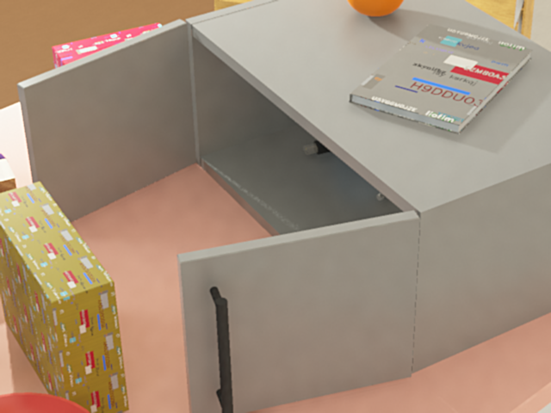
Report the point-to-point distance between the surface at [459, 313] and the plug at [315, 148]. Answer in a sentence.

It comes to 0.39 m.

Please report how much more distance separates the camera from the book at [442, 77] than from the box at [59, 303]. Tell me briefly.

Roughly 0.22 m farther from the camera.

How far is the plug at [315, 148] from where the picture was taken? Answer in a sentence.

Its depth is about 1.62 m.

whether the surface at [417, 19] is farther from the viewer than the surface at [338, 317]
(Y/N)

Y

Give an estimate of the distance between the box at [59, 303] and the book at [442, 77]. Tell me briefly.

About 0.49 m apart.

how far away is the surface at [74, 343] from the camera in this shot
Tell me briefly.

About 1.20 m.

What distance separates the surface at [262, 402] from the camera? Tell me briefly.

Somewhere near 1.27 m.

